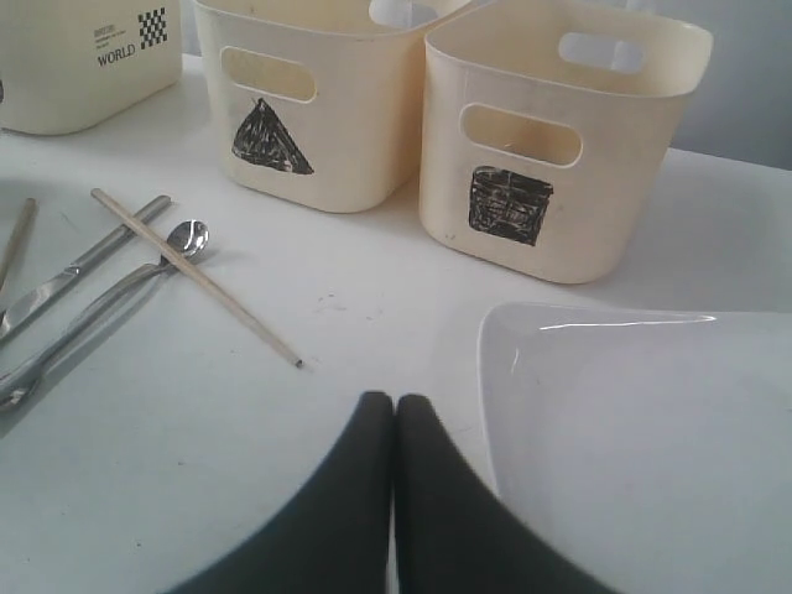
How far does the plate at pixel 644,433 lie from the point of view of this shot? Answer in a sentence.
I'd estimate 32.9 cm.
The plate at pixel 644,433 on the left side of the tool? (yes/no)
no
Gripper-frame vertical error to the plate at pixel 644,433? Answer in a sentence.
Move 12.5 cm down.
